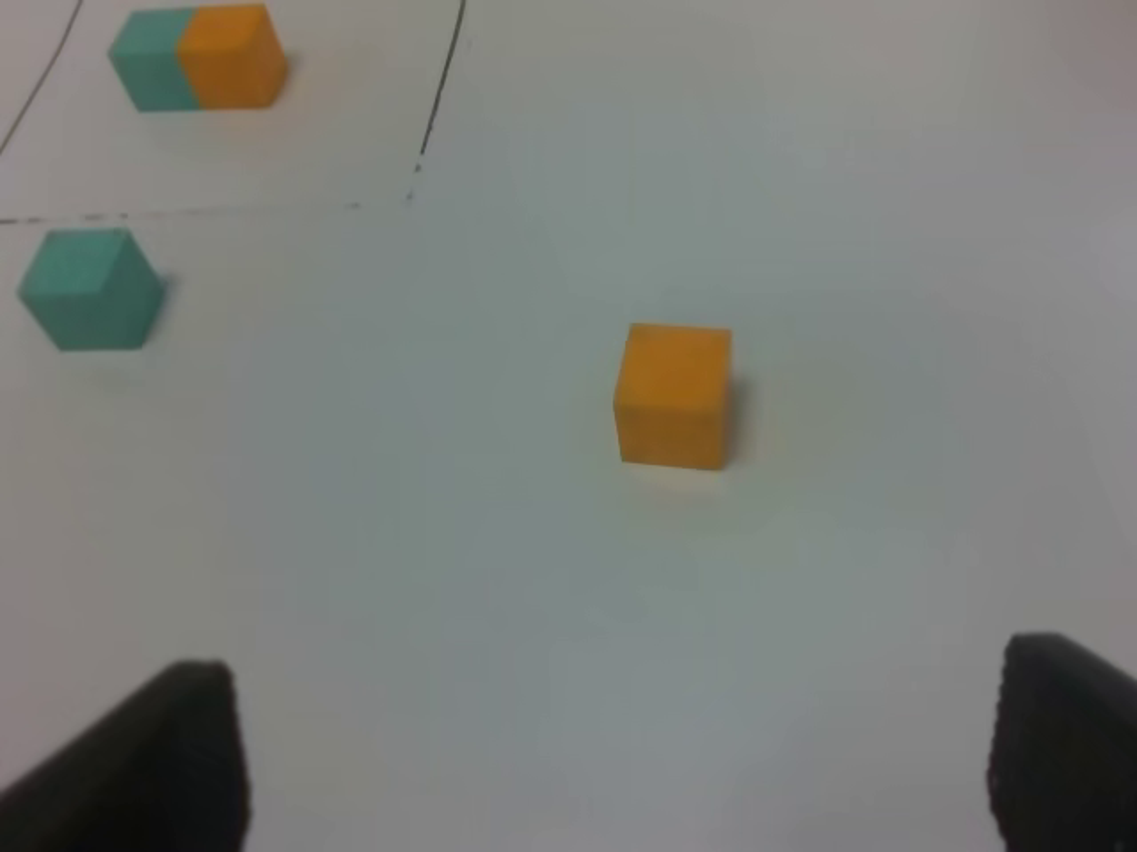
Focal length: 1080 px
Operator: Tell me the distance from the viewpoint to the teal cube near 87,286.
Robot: Approx. 0.473 m
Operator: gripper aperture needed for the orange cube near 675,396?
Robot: Approx. 0.042 m
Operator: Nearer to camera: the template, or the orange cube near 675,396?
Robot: The orange cube
